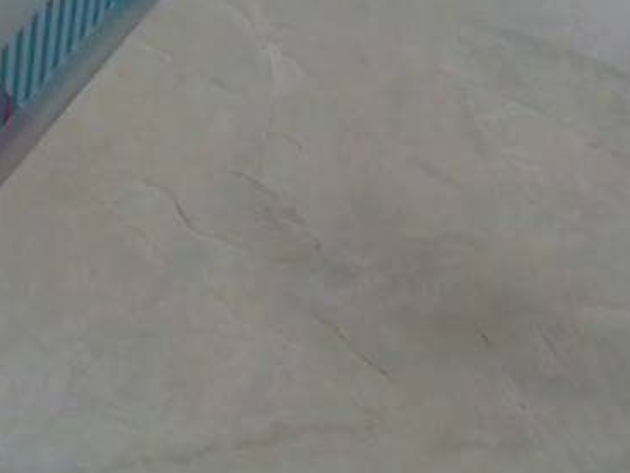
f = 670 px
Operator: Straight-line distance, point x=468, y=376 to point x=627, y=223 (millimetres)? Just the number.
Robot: 90
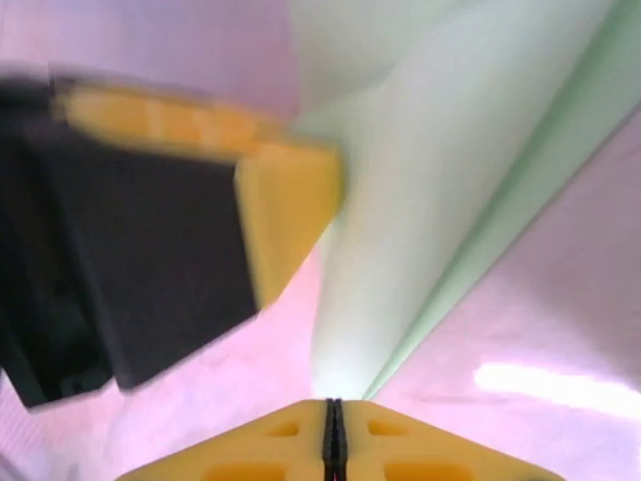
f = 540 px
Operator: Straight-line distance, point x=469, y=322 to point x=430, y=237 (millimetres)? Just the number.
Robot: 21
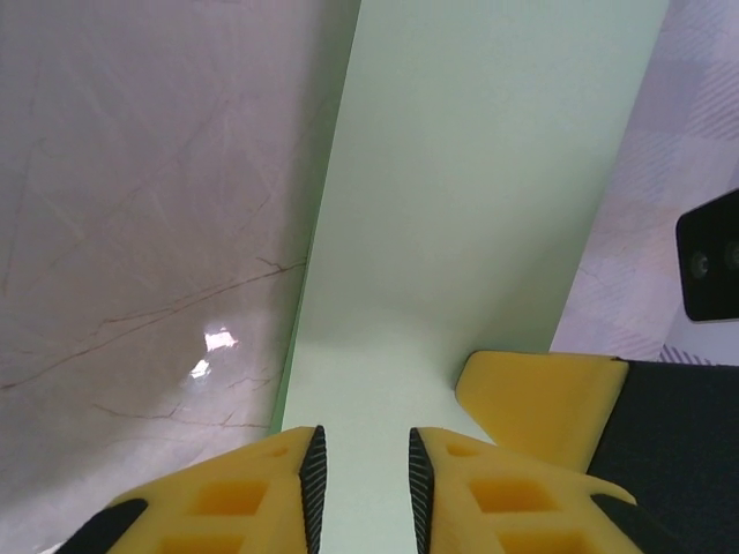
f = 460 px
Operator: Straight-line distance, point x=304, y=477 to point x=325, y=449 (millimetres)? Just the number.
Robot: 21
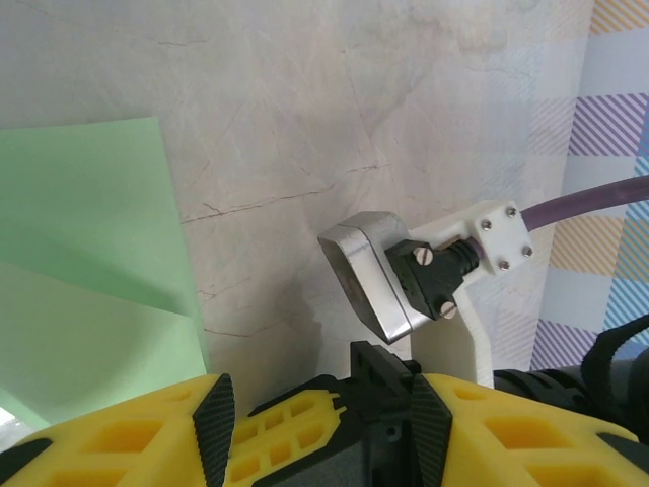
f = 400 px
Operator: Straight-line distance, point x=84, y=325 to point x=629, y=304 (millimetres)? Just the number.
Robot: 689
